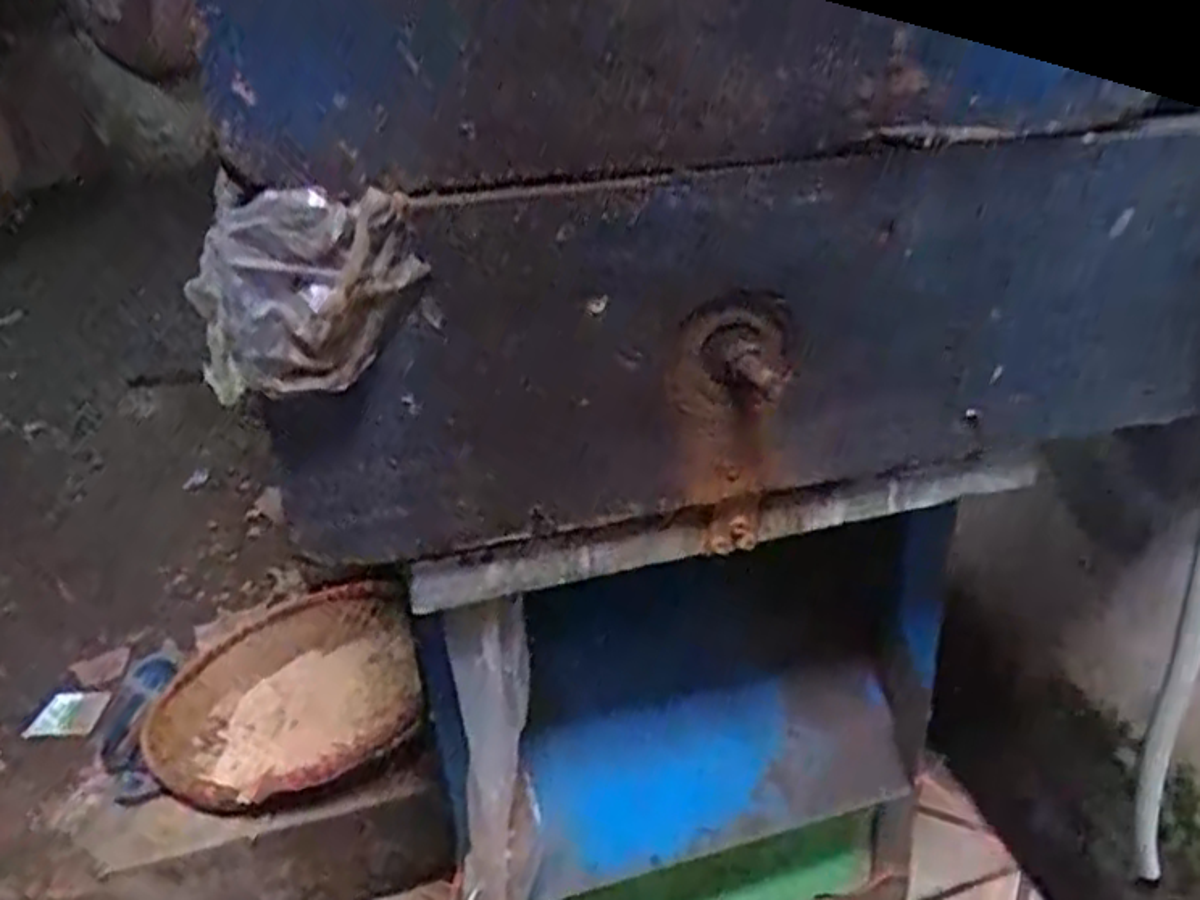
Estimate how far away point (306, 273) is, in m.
0.416
